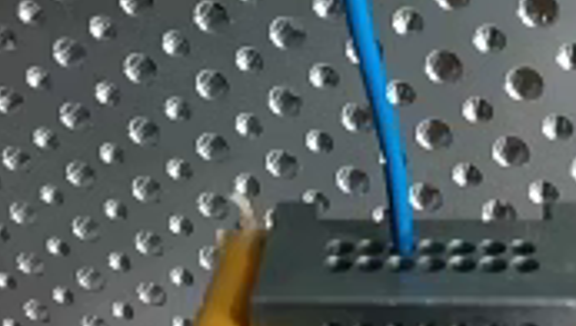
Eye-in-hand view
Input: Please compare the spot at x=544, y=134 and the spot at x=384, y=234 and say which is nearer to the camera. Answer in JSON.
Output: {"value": "spot at x=384, y=234"}
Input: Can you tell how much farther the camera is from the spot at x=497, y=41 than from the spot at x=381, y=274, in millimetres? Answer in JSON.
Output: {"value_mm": 120}
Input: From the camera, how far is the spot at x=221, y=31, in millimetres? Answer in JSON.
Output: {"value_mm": 258}
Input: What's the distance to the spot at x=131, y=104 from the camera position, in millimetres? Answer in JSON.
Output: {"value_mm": 281}
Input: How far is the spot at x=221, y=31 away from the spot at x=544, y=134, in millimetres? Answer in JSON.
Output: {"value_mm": 86}
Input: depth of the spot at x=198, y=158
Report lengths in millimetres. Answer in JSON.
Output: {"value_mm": 283}
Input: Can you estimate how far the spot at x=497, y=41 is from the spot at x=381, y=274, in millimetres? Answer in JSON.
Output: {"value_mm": 133}
